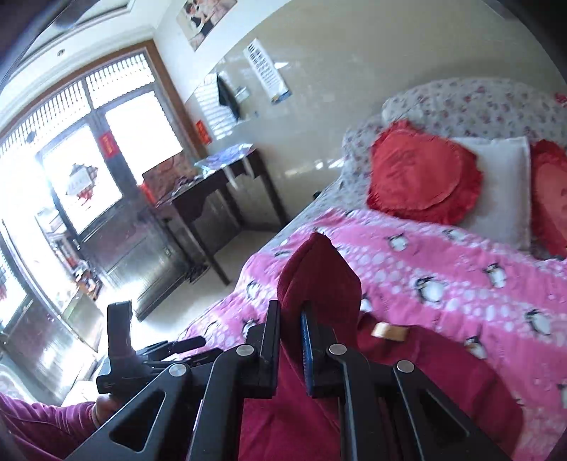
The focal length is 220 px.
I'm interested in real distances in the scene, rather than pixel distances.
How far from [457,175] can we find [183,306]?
1986mm

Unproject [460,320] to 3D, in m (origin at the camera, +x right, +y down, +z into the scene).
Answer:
(0.226, 0.088, 0.204)

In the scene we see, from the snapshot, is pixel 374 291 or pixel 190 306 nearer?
pixel 374 291

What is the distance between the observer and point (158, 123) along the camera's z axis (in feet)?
5.780

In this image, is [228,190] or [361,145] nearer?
[361,145]

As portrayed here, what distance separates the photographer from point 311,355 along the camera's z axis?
2.92 inches

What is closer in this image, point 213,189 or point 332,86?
point 332,86

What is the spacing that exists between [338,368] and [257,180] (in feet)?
6.229

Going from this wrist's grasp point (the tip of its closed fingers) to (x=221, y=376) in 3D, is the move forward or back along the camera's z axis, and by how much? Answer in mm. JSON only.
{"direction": "back", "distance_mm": 68}

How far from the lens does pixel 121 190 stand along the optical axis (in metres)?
1.653

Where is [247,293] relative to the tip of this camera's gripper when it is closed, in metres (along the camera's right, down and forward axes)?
(-0.094, 0.068, 0.398)

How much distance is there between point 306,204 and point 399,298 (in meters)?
1.535

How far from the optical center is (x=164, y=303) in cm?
189.2

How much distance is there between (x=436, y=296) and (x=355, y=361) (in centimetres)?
26.9

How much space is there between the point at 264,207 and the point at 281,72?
1.236 metres

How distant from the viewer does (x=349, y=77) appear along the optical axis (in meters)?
0.847

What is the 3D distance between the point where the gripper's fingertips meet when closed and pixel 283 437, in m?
0.236

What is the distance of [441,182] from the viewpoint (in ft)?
1.501

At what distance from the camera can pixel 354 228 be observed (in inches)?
17.58

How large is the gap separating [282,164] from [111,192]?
170.1 cm

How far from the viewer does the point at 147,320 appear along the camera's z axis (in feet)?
5.825

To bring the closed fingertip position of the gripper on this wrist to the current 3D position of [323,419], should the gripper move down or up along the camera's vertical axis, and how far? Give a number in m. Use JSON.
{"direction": "down", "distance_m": 0.186}

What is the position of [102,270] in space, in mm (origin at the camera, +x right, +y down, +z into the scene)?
(-1856, 188, 1645)

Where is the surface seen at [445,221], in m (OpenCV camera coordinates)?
(0.433, -0.080, 0.472)

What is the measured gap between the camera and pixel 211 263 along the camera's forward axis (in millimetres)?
1562

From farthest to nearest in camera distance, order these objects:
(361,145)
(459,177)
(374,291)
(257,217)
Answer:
(257,217), (361,145), (459,177), (374,291)

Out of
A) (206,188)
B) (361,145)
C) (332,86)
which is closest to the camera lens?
(361,145)
